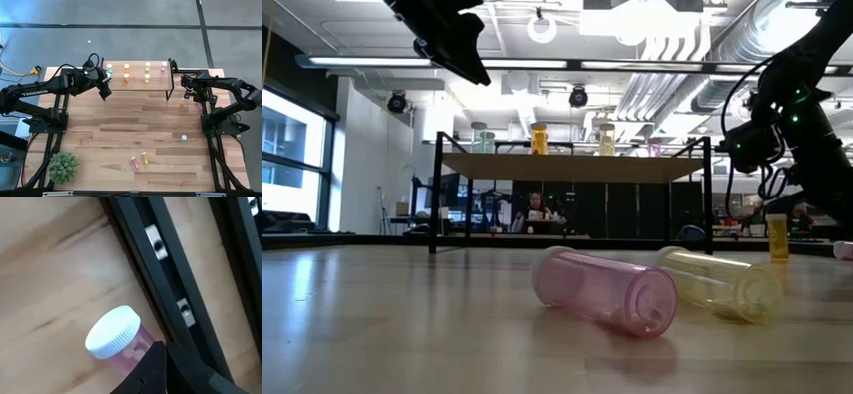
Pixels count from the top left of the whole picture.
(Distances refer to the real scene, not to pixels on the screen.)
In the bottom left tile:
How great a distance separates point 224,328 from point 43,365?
0.10m

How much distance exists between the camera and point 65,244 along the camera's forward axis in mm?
113

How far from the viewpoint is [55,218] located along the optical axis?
0.362ft

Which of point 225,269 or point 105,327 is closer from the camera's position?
point 105,327

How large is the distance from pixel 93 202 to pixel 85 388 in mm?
91

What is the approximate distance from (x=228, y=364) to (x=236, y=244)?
3.02 inches

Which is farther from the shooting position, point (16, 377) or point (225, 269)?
point (225, 269)

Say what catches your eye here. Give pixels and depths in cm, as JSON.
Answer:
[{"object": "fallen pink bottle", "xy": [118, 341], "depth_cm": 11.4}]

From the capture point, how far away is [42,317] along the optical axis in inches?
4.48

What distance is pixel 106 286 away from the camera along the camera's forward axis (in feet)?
0.40

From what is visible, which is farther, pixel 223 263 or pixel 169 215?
pixel 223 263

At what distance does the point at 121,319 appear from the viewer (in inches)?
4.66

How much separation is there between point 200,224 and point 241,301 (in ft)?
0.18

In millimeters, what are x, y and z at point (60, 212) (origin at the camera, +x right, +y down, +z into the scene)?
(-31, -36, 111)

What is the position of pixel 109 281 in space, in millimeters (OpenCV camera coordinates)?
(-10, -7, 122)

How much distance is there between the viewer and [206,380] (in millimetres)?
67

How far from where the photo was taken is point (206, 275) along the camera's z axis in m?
0.14

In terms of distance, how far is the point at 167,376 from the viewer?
3.45 inches
